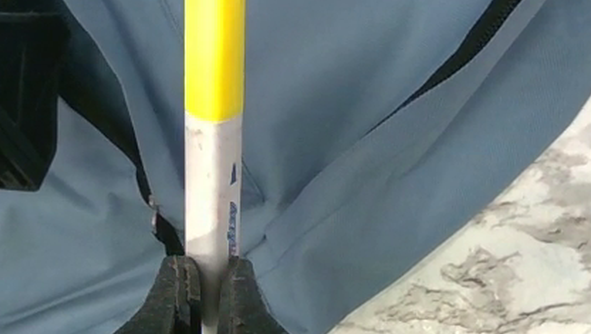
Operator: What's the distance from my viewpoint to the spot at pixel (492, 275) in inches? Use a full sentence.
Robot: In camera coordinates, the spot at pixel (492, 275) has a depth of 11.8 inches.
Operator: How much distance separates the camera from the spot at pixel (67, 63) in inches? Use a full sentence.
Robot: The scene depth at the spot at pixel (67, 63) is 10.1 inches.
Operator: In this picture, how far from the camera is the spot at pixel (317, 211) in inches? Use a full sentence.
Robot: Along the camera's viewing axis, the spot at pixel (317, 211) is 10.3 inches out.
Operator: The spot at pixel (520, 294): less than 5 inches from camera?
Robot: nope
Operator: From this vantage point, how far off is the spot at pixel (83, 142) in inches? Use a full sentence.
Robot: From the look of it, the spot at pixel (83, 142) is 10.9 inches from the camera.
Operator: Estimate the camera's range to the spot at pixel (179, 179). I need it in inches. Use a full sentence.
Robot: Relative to the camera, the spot at pixel (179, 179) sits at a depth of 10.4 inches.
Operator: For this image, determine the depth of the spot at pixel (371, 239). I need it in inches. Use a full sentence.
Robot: The estimated depth of the spot at pixel (371, 239) from the camera is 11.0 inches.
